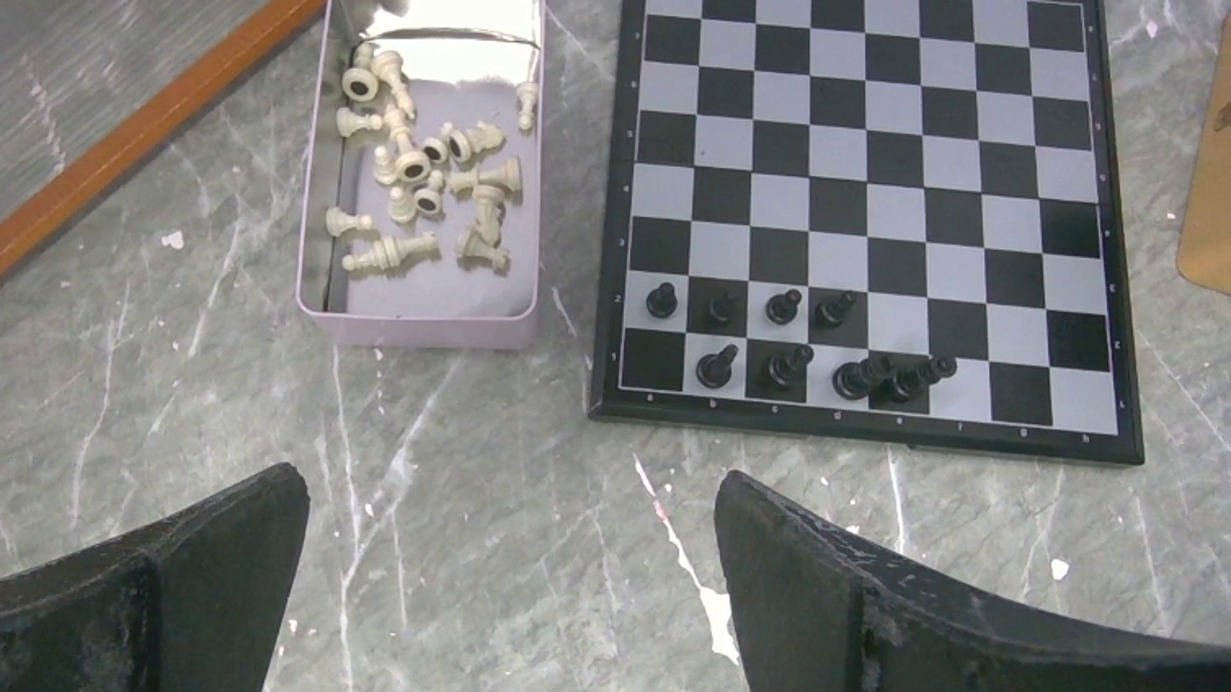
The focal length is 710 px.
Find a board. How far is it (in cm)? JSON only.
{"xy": [862, 142], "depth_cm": 38.8}
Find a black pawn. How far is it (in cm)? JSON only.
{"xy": [662, 301], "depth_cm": 36.2}
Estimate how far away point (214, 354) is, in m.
0.379
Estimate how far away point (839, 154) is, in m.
0.386
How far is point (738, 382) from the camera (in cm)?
35.9
